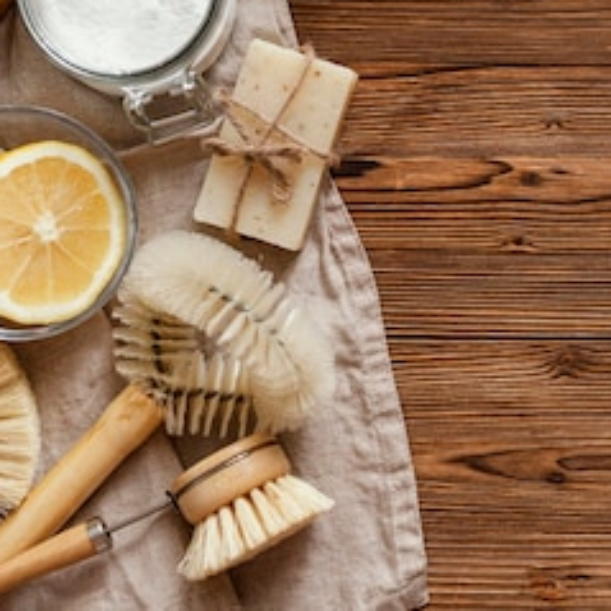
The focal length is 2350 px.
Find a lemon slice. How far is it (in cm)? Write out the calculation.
Position in the image: (39, 231)
Edge pixels: (1, 315), (77, 146)
Span in the image = sqrt((77 - 1)^2 + (315 - 146)^2) = 185 px
True span ≈ 6.4 cm
Distance from the camera = focal length * true span / span in the image = 2350 * 6.4 / 185 = 81.3 cm
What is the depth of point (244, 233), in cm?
84.3
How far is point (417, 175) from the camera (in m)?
0.86
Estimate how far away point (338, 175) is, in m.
0.86
